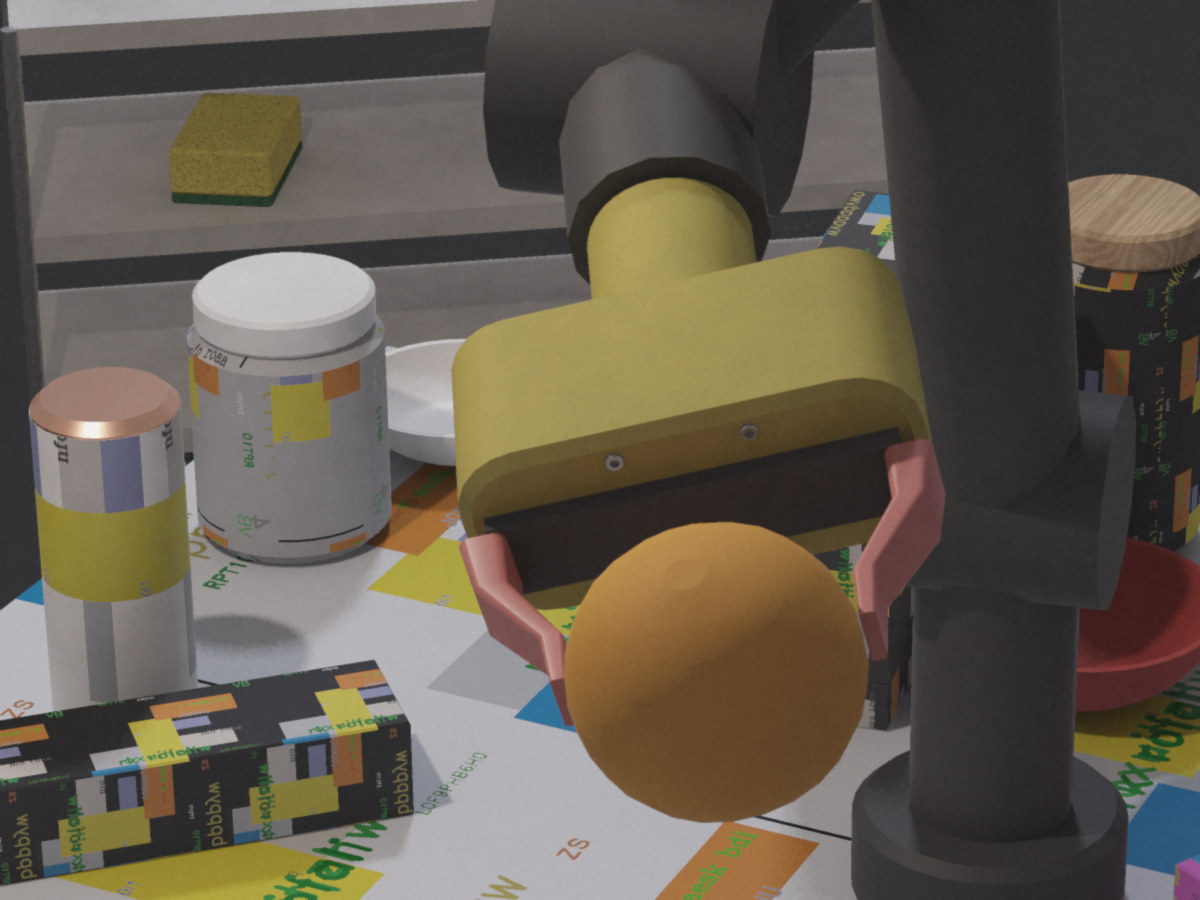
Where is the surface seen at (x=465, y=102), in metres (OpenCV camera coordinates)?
(-0.085, -0.218, 2.726)

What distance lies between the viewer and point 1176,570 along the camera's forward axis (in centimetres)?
161.8

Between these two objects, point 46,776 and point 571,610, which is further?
point 571,610

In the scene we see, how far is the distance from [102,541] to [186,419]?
110.7cm

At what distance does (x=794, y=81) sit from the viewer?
1.212 m

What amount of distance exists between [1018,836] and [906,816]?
40mm

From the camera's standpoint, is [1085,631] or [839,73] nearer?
[1085,631]

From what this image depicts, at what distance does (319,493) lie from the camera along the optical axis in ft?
5.494

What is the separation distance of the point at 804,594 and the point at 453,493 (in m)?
0.747

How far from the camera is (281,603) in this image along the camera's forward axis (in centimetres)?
166.4

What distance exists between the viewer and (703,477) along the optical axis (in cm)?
106.9

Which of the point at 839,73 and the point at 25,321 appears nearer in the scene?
the point at 25,321

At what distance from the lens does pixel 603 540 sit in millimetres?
1077

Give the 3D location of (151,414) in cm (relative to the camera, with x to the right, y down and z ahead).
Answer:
(-15.6, -1.2, 150.8)

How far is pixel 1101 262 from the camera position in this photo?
5.330 feet

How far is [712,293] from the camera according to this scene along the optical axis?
1.094m

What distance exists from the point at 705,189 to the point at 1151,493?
560 mm
